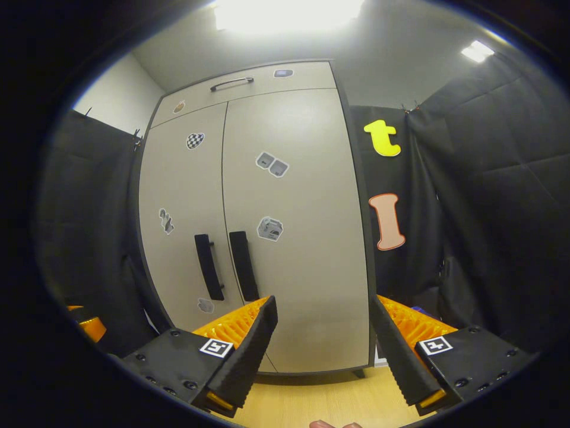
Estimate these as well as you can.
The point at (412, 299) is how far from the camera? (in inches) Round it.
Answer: The point at (412, 299) is at a depth of 31 in.
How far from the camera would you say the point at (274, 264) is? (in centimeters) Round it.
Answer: The point at (274, 264) lies at roughly 33 cm from the camera.
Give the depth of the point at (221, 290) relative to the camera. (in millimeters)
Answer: The camera is separated from the point at (221, 290) by 314 mm.
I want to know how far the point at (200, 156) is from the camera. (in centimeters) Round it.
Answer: From the lens, the point at (200, 156) is about 36 cm away.
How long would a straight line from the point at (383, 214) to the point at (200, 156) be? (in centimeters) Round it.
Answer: distance from the point at (383, 214) to the point at (200, 156) is roughly 82 cm
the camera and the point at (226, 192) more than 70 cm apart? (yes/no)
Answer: no
